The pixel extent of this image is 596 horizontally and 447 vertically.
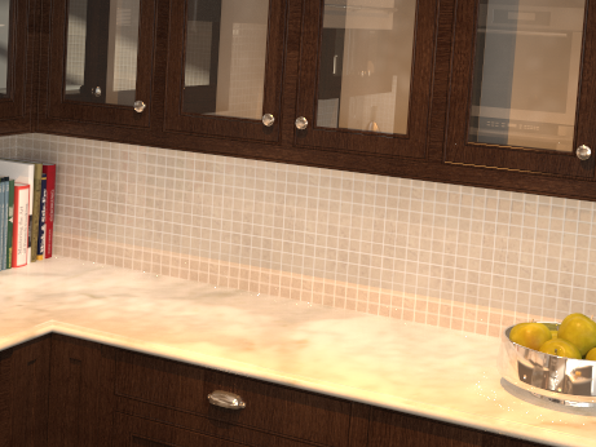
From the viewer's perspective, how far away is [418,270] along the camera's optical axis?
3.14 meters

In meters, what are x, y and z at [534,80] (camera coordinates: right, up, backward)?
(0.54, 0.33, -2.64)

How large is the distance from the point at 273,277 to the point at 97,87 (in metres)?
0.74

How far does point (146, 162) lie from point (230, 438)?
102cm

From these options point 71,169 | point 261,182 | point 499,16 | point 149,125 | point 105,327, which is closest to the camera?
point 499,16

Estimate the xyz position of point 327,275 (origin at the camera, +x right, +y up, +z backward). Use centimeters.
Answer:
(8, -14, -325)

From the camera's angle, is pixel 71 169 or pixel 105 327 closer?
pixel 105 327

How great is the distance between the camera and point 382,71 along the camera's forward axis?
278 centimetres

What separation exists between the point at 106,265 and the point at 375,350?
3.44ft

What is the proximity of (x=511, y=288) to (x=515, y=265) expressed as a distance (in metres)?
0.06

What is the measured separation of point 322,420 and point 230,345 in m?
0.31

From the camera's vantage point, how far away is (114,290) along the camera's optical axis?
3.25 meters

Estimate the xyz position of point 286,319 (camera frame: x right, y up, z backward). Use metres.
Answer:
(-0.03, -0.25, -3.09)

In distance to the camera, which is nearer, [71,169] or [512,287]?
[512,287]

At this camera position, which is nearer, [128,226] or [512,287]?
[512,287]

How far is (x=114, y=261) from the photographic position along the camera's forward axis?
354 centimetres

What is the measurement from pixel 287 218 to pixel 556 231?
0.74 m

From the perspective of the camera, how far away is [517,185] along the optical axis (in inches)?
106

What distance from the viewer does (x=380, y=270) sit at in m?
3.18

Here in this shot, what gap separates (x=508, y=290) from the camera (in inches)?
120

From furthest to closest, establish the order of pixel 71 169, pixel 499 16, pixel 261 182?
pixel 71 169 > pixel 261 182 > pixel 499 16

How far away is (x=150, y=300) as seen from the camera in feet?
10.4

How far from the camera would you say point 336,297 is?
3.25 meters
